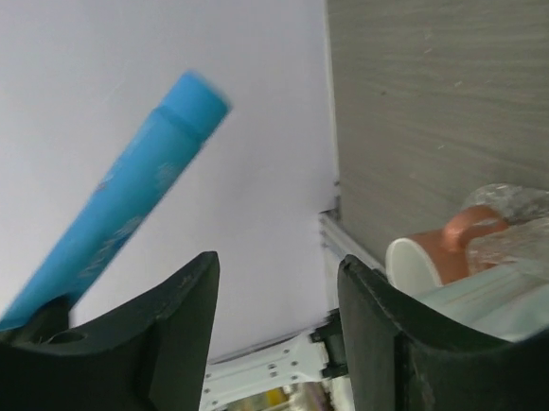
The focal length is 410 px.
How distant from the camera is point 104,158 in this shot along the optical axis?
67.0cm

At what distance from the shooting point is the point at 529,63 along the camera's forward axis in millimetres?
317

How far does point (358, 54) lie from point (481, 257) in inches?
14.27

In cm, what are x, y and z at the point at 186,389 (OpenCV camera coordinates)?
(-2.1, 4.5, 10.0)

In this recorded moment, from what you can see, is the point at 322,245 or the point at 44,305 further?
the point at 322,245

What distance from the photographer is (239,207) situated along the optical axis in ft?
2.553

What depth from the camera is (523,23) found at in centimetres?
31.3

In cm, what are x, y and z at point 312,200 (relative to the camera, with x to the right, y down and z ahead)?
(7.7, -0.9, 82.3)

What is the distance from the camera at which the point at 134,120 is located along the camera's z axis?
0.665 metres

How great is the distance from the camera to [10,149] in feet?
2.042

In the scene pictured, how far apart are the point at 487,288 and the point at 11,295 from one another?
2.412 feet

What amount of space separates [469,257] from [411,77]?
0.240 metres

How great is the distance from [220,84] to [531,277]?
55.9 cm

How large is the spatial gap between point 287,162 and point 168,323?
2.304 ft

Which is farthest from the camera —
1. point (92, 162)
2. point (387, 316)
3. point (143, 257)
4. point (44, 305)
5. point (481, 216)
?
point (143, 257)

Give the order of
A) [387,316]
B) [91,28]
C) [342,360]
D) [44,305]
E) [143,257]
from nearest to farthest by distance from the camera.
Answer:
[387,316] < [44,305] < [342,360] < [91,28] < [143,257]

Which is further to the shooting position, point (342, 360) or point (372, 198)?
point (372, 198)

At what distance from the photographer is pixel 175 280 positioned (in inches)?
4.26

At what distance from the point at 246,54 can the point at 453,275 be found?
0.511 m

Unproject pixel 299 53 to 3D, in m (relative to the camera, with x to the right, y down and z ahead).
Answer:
(0.044, -0.265, 0.711)

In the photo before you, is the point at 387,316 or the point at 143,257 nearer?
the point at 387,316

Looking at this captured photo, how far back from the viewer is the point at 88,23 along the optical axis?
59.9 centimetres

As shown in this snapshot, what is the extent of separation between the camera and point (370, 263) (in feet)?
2.200
